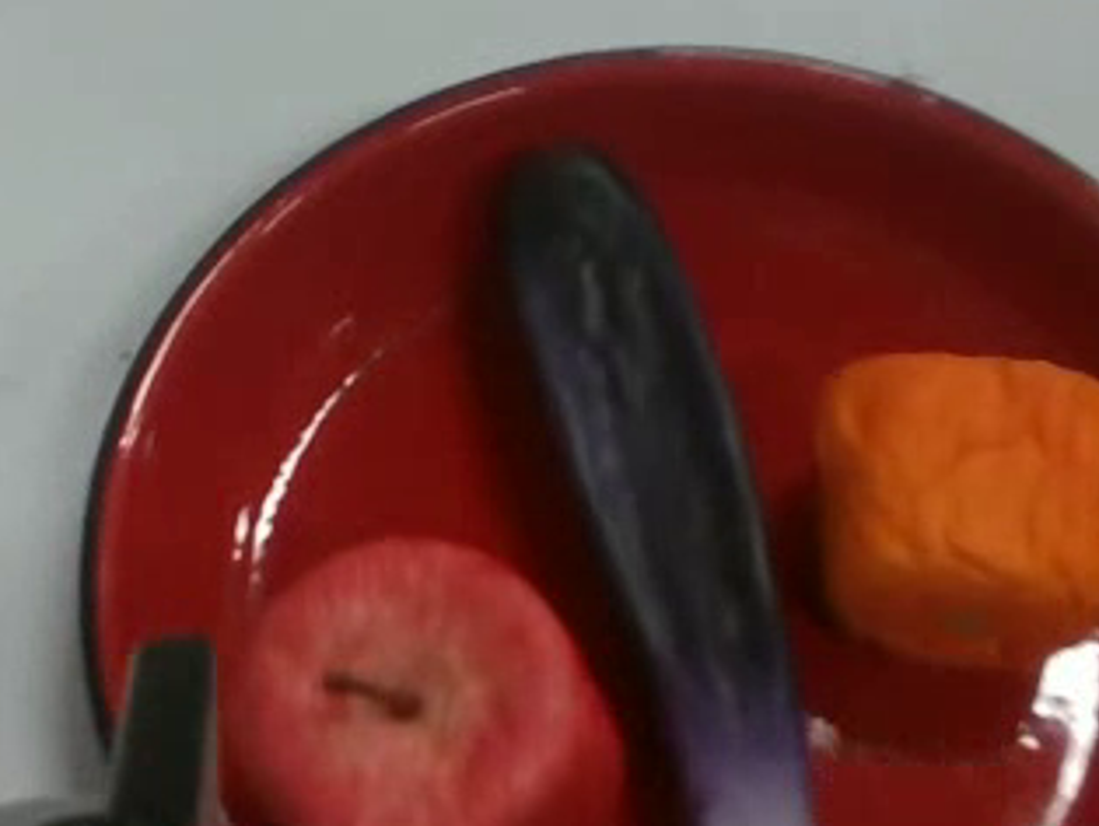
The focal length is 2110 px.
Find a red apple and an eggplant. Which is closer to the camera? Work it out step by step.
Red apple: at (418, 722), depth ≈ 37.2 cm
Eggplant: at (628, 372), depth ≈ 44.4 cm
Depths: 37.2 < 44.4
Closer to the camera: red apple
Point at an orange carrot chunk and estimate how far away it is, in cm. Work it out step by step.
Position in the image: (971, 474)
Opposite edges: (959, 664), (978, 357)
Span in the image = √((978 − 959)² + (664 − 357)²) = 308 px
Physical span ≈ 6.1 cm
Depth = focal length × physical span / span in the image = 2110 × 6.1 / 308 = 41.8 cm
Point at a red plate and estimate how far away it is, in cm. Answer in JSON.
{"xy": [323, 397], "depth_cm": 47.8}
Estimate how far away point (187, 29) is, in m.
0.545
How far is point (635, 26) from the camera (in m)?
0.532
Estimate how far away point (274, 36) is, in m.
0.541
